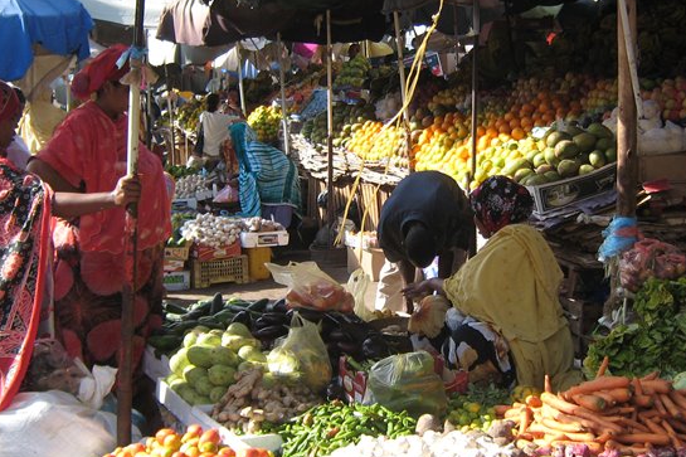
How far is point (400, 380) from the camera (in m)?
3.889
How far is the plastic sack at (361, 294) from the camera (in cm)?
622.3
